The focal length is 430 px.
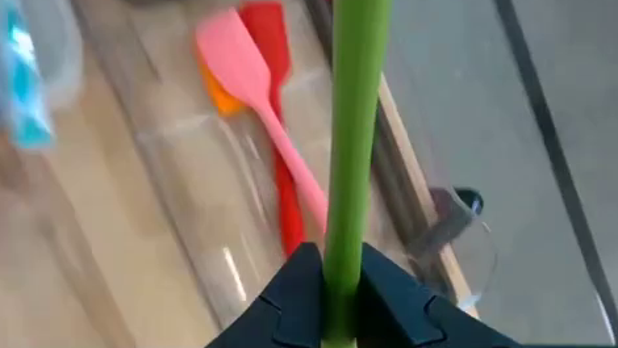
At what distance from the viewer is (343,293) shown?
8.6cm

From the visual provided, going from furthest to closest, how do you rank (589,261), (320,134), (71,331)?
(589,261) > (320,134) > (71,331)

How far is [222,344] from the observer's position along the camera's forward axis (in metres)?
0.059

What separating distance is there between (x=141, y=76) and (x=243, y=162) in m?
0.092

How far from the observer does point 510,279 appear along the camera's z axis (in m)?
1.475

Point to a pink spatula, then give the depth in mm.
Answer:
[243, 71], 309 mm

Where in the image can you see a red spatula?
[275, 38]

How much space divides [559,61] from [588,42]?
0.170 metres

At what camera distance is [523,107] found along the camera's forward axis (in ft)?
5.066

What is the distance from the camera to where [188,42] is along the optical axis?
1.017 ft

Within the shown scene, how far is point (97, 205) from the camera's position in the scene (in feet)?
0.928

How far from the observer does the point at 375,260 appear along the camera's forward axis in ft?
0.305

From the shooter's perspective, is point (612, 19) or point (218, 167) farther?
point (612, 19)

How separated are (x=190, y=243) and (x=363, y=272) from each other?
9.37 inches

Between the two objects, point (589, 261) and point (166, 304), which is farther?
point (589, 261)

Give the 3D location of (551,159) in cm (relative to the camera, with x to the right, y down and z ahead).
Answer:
(88.2, -5.2, 157.1)

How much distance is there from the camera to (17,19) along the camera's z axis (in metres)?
0.210

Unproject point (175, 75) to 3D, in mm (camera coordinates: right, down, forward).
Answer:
(-95, -70, 305)

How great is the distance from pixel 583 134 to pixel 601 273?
0.533 meters
